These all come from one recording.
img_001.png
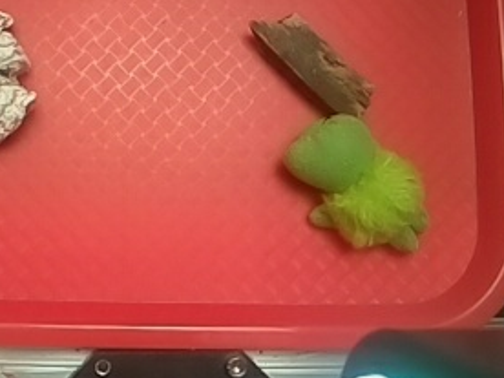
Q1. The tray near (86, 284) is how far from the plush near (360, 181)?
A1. 13.7cm

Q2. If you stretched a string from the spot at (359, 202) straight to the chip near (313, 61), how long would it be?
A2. 6.9cm

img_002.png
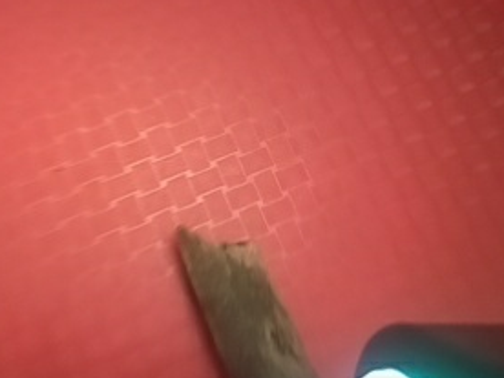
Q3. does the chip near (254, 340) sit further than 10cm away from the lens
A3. yes

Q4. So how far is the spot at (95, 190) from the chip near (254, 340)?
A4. 6.4cm

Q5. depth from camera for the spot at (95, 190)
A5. 18.3cm

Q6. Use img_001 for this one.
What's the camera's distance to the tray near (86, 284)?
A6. 28.4cm

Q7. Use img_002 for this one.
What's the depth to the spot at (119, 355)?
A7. 17.7cm

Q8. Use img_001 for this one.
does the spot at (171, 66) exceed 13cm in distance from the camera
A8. yes

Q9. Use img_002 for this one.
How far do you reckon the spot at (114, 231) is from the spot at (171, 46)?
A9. 6.4cm

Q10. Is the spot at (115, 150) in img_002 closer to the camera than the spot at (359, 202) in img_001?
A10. yes

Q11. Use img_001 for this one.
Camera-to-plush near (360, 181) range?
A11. 29.7cm

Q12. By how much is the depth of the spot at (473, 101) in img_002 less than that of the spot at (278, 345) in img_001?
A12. 7.0cm

